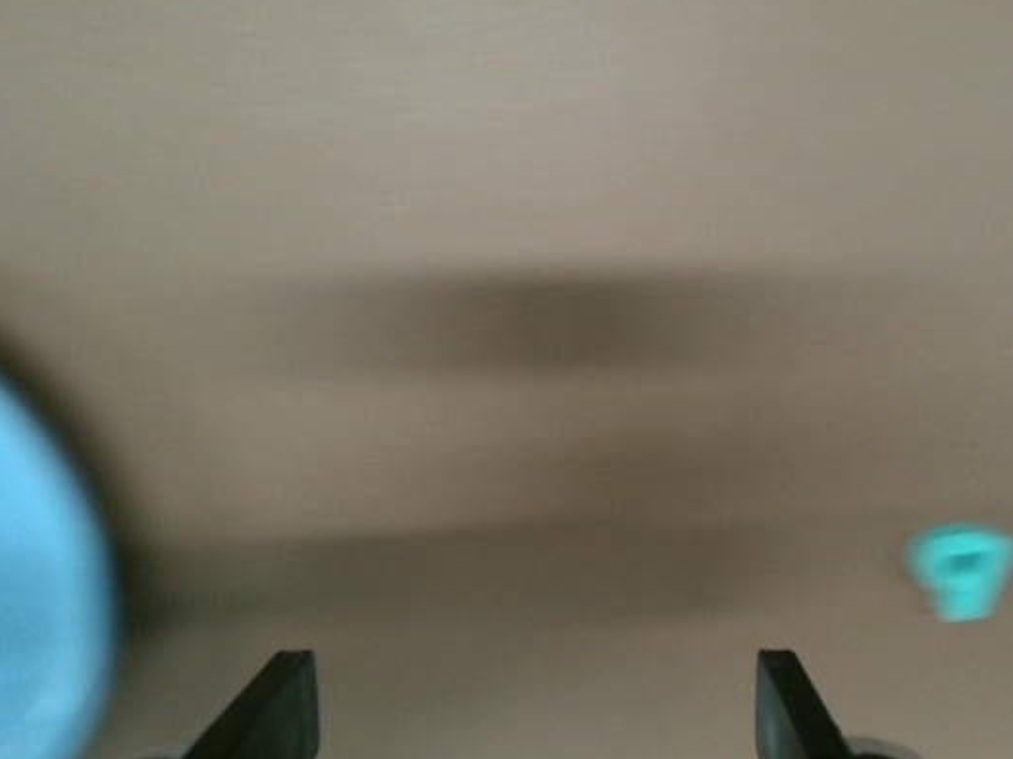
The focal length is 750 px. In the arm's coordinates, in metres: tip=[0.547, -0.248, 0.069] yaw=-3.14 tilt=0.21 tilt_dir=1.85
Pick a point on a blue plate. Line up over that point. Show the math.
Blue plate: at (37, 573)
Spot straight below the gripper: (538, 508)
Offset right in the image ≈ -0.152 m
Offset up in the image ≈ -0.009 m
Image right, in the arm's axes = (cos(yaw), sin(yaw)) = (cos(-3.14), sin(-3.14)) = (-1.000, -0.002)
Image up, in the arm's axes = (-sin(yaw), cos(yaw)) = (0.002, -1.000)
Move = offset right × image right + offset up × image up = -0.152 × (-1.000, -0.002) + (-0.009) × (0.002, -1.000) = (0.152, 0.009) m
New position = tip + move = (0.547, -0.248) + (0.152, 0.009) = (0.699, -0.239) m
Distance to move = √(0.152² + 0.009²) = 0.152 m
Already lined up (within 0.02 m)? 0.152 ≥ 0.02, so no
